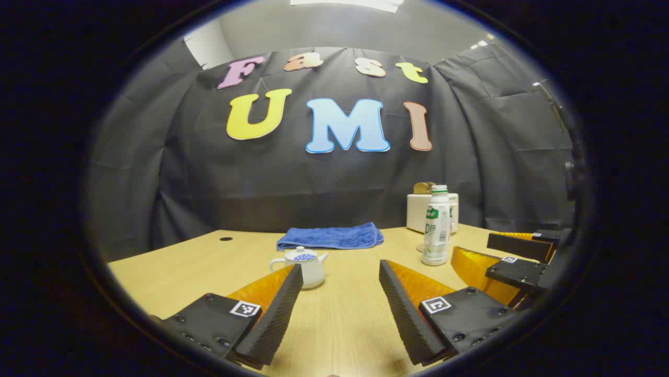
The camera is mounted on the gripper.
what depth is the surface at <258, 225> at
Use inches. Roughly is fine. 27 in
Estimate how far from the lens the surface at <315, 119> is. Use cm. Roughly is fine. 68 cm
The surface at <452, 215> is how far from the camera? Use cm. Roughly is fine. 46 cm
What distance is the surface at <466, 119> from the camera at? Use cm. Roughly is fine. 65 cm
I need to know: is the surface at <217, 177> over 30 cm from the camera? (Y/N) Y
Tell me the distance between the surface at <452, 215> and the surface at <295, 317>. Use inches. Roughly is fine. 22 in
